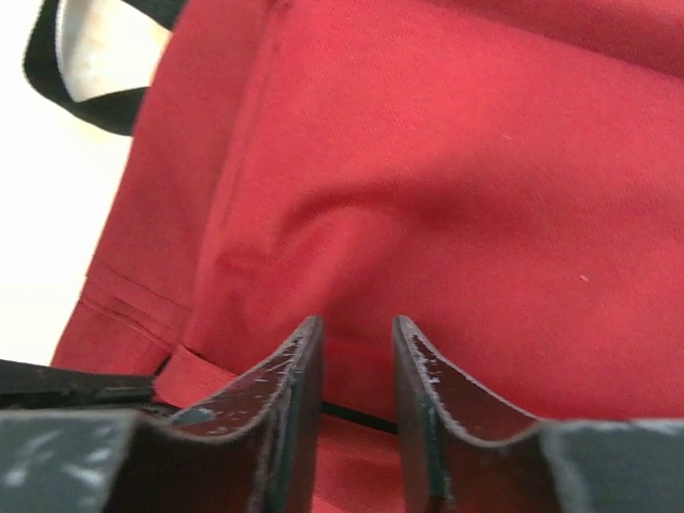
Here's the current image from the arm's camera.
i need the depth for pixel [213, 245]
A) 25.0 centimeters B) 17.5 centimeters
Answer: B)
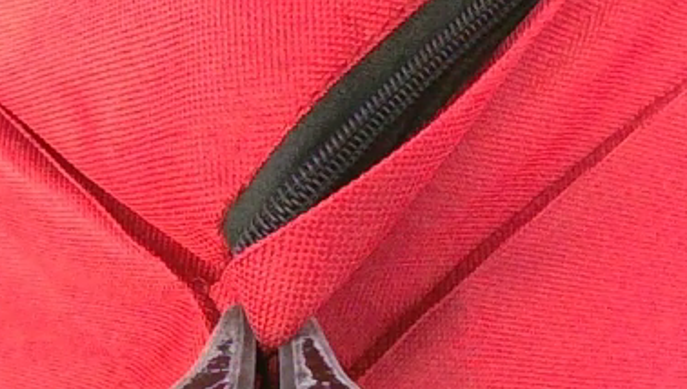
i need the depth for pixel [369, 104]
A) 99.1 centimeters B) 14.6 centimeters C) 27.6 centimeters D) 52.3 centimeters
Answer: B)
